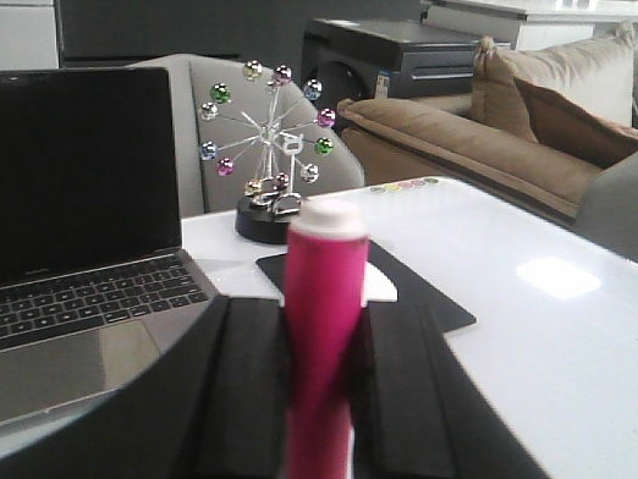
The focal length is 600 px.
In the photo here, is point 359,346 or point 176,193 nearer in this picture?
point 359,346

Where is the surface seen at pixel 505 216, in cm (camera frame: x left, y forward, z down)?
(-27.4, 88.2, -3.4)

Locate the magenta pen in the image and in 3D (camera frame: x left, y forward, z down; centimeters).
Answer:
(322, 346), at (-0.1, 10.9, 1.9)

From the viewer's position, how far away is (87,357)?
0.516 meters

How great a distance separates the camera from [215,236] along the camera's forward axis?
29.77 inches

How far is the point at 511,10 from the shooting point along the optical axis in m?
2.079

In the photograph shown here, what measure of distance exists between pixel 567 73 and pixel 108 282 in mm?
1613

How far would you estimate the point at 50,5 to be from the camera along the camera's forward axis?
276.2 centimetres

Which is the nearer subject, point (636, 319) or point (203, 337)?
point (203, 337)

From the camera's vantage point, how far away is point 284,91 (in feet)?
3.298

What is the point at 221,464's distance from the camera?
0.074m

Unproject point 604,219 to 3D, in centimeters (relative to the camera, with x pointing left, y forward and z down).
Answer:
(-47.0, 99.0, -3.4)

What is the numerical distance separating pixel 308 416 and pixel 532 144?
1437 mm

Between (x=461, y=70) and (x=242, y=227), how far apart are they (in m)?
1.477

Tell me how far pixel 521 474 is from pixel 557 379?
52.4 cm

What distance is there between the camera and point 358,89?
2044mm

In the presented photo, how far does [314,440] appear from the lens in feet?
0.379

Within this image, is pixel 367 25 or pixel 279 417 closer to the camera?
pixel 279 417
